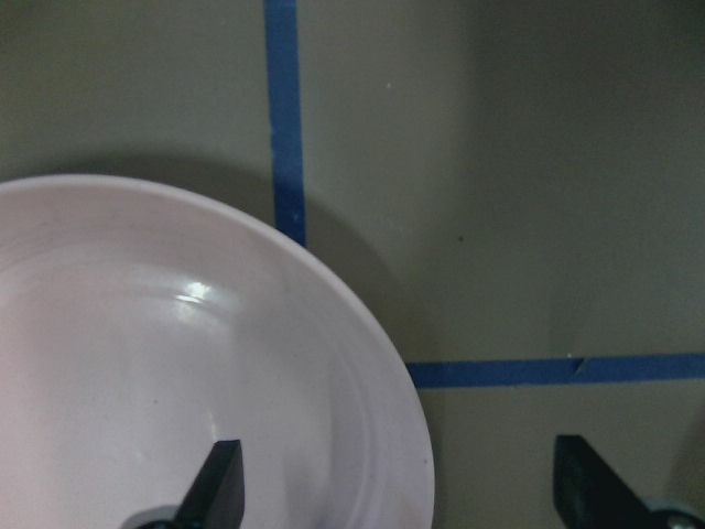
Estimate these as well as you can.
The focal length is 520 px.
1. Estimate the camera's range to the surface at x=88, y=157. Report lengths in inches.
About 6.7 in.
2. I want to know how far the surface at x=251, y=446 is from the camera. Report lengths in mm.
About 197 mm.
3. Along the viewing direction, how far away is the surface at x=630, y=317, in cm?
About 18.8 cm.
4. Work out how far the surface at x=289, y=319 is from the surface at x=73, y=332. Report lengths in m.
About 0.078 m.
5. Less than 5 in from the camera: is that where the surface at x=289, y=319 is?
No.
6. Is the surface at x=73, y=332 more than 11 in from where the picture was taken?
No.
